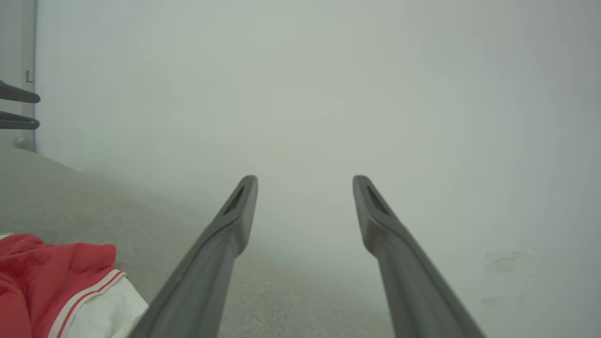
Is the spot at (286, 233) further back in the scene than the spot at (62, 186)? Yes
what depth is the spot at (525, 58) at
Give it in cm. That's 39.9 cm.
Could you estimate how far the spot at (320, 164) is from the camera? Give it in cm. 53.4 cm.
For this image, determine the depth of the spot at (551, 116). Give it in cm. 40.5 cm.
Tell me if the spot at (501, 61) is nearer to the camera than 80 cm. Yes
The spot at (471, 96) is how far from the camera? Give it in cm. It's 43.4 cm away.
